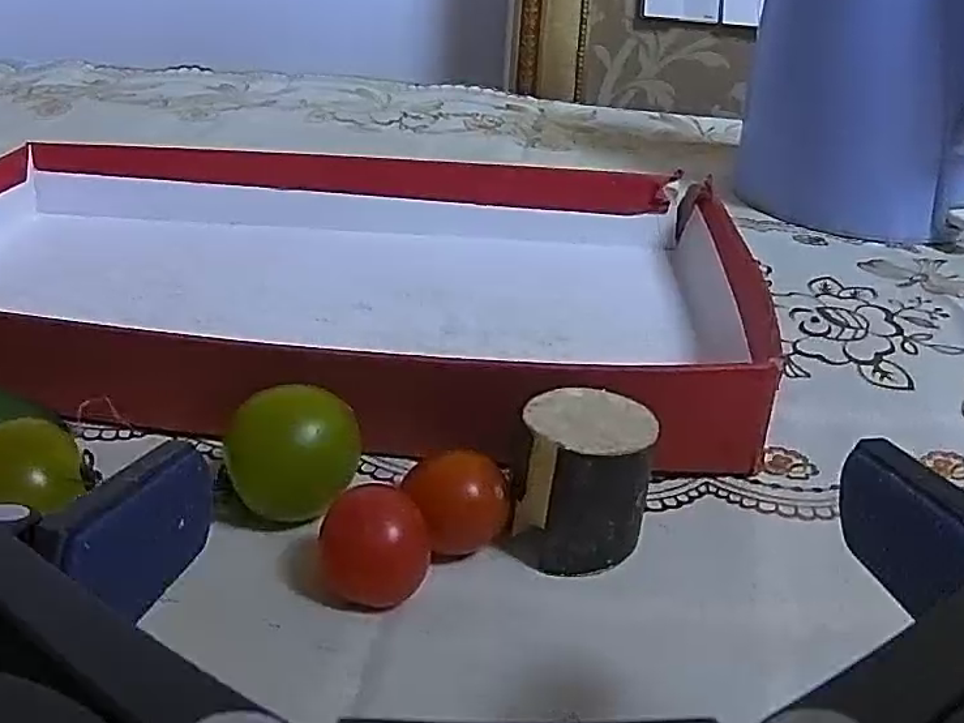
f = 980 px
When the red box at pixel <136, 285> is moved to the red tomato at pixel <376, 539>, does it go right or left in the photo? Answer in JSON.
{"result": "right"}
If the red tomato at pixel <376, 539> stays put, does the red box at pixel <136, 285> need a nudge closer to the camera or farther from the camera to meet it? Answer in JSON.
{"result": "closer"}
Look at the red tomato at pixel <376, 539>. Is the blue kettle at pixel <875, 115> closer to the camera than that, or farther? Answer in JSON.
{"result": "farther"}
From the camera's view, compared with the red box at pixel <136, 285>, is the blue kettle at pixel <875, 115> right or left? Answer in JSON.
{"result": "right"}
Taking the red box at pixel <136, 285> as the reference, is the green fruit at pixel <295, 450> farther or closer from the camera's point of view? Answer in JSON.
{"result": "closer"}
